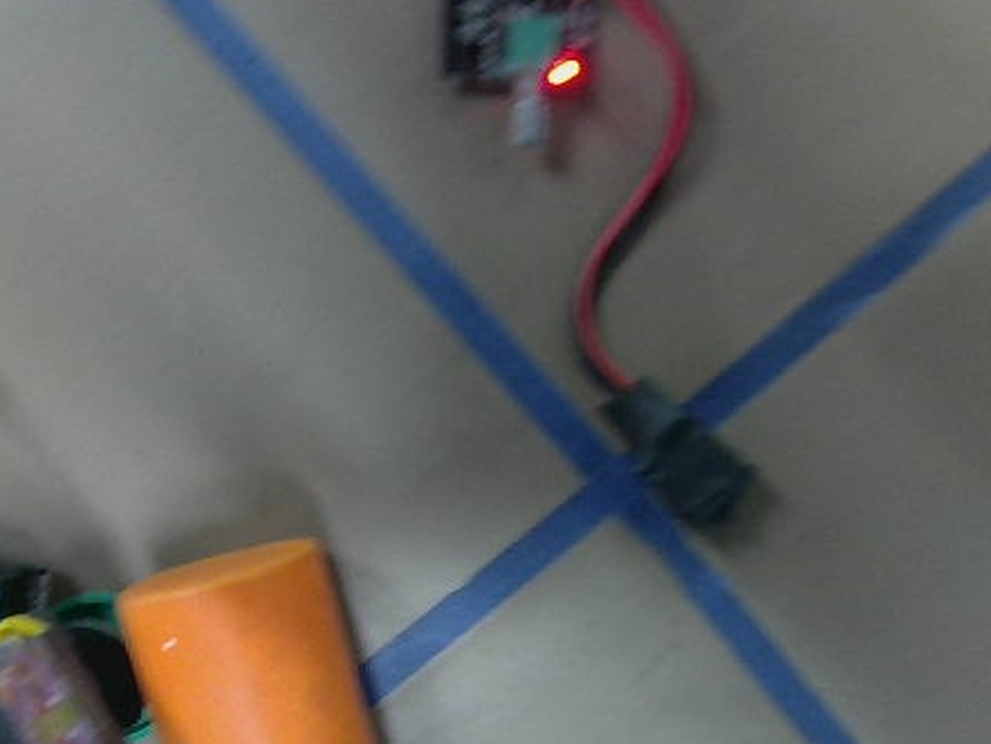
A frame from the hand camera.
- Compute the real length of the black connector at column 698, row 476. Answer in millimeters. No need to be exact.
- About 38mm
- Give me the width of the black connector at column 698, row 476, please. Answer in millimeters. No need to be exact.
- About 18mm
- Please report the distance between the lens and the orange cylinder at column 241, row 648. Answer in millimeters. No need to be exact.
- About 221mm
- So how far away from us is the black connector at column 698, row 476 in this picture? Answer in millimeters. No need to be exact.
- About 240mm
